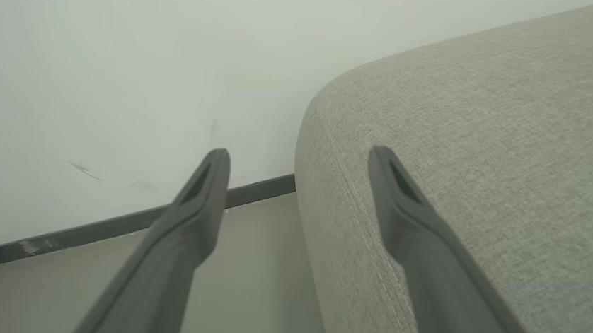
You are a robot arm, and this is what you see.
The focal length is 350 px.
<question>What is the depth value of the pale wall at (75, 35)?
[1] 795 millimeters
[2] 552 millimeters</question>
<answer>2</answer>
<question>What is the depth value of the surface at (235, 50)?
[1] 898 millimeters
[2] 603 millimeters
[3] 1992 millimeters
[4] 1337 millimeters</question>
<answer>2</answer>
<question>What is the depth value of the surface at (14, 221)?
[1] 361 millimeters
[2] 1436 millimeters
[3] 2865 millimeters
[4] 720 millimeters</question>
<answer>4</answer>
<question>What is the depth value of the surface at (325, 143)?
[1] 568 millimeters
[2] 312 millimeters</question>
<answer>2</answer>
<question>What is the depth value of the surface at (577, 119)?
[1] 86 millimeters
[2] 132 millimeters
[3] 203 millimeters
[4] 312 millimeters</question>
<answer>3</answer>
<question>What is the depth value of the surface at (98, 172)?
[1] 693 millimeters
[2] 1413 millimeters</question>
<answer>1</answer>
